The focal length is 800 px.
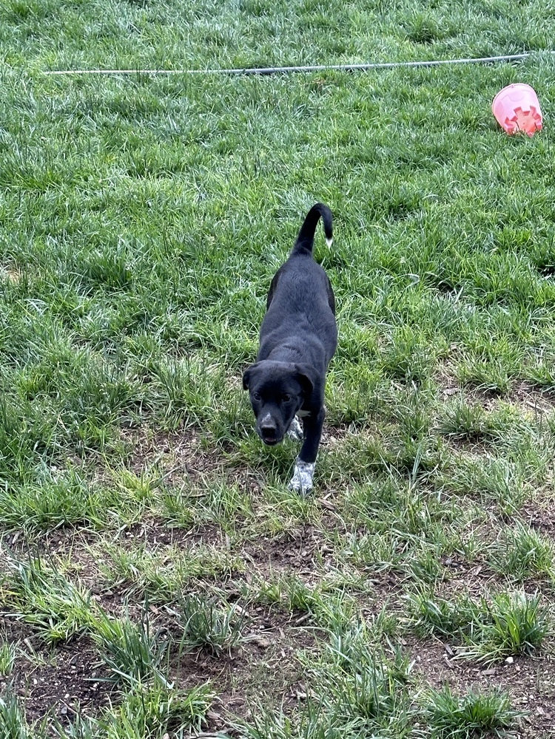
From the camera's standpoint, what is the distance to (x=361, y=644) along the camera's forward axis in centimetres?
294

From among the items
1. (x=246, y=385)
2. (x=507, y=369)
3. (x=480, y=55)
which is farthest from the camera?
(x=480, y=55)

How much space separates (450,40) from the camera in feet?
26.6

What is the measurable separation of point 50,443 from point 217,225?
219cm

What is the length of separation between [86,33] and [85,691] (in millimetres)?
7278

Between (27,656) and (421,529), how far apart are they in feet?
5.56

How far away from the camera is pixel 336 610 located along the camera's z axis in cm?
311

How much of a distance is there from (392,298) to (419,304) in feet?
0.57

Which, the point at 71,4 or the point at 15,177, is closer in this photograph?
the point at 15,177

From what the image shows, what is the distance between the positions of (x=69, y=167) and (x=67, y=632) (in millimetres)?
4110

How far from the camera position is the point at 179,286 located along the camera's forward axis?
16.5 ft

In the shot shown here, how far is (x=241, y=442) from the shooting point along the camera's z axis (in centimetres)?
398

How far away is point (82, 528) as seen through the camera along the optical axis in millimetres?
3578

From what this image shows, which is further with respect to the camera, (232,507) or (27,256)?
(27,256)

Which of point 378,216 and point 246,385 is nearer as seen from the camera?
point 246,385

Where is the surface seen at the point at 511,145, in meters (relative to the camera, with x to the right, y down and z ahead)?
(1.87, -1.79, 6.36)

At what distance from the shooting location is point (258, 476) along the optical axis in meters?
3.88

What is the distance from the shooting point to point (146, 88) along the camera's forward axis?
7.24 m

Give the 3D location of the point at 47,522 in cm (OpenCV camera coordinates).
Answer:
(-104, 69, 359)

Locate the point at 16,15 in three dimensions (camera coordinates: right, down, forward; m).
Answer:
(-2.82, -3.83, 8.60)

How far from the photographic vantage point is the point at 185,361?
4.46 metres

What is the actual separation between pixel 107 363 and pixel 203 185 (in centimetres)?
215

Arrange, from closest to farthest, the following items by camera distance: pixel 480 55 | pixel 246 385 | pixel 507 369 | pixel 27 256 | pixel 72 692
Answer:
pixel 72 692 < pixel 246 385 < pixel 507 369 < pixel 27 256 < pixel 480 55
